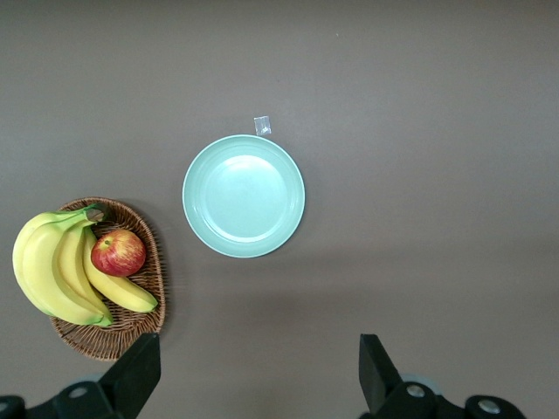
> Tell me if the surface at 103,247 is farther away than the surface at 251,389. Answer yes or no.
no
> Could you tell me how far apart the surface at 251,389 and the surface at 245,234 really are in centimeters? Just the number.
28.1
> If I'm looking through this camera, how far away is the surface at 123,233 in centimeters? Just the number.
53.3
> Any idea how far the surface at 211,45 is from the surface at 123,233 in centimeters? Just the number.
33.5
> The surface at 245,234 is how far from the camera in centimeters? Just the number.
56.2
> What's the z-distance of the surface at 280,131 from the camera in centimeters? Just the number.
55.6
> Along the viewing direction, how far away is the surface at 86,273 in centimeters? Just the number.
54.1
